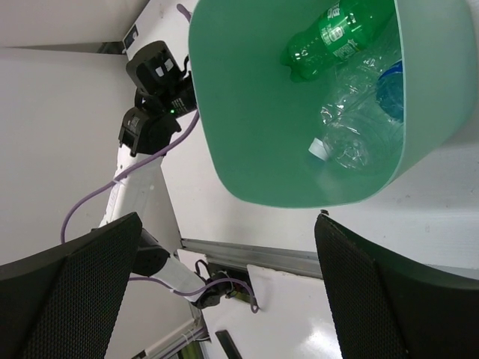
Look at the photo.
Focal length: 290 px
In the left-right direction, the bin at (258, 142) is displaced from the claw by 1.1in right.
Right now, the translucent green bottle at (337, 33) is 10.6in from the gripper tips.
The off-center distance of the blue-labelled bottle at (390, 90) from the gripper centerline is 6.9in right.
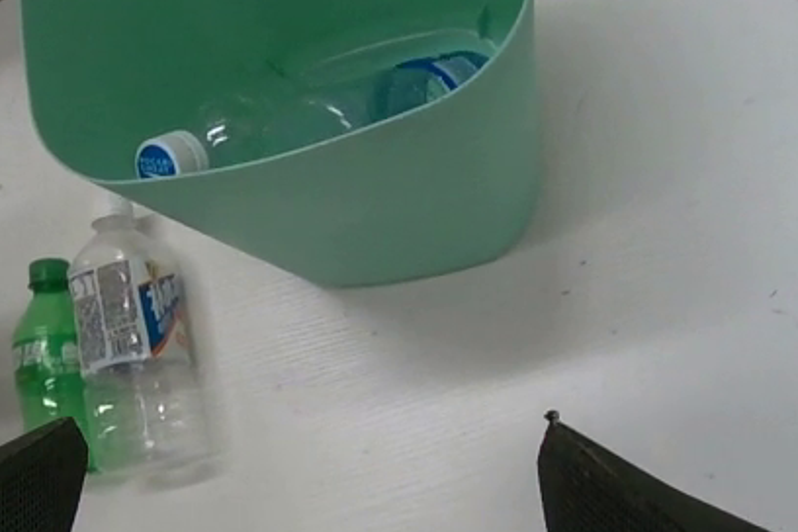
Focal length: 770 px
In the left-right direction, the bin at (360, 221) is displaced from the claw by 0.6in right.
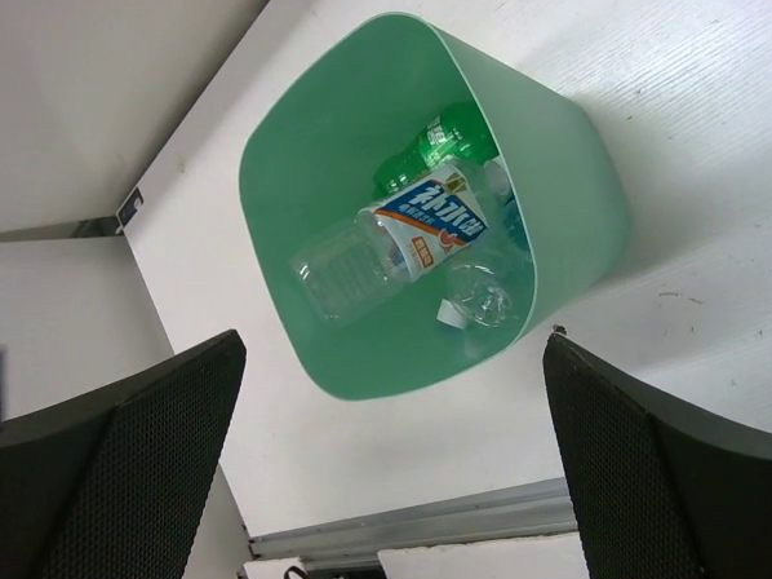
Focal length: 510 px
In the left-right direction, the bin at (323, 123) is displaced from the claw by 2.5in left.
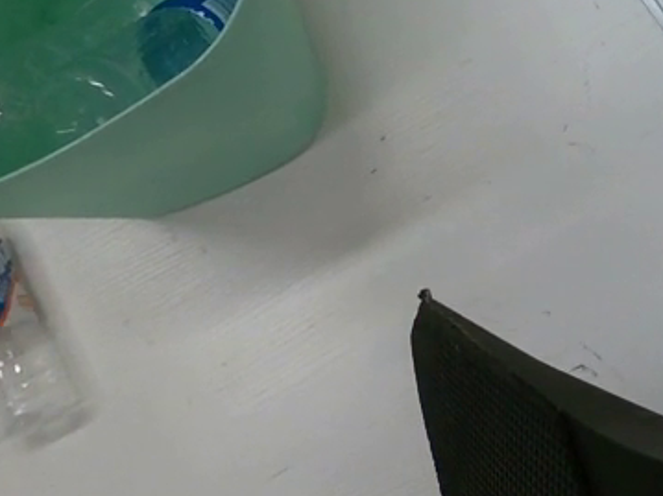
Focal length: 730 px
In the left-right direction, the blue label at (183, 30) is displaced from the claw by 0.7in left.
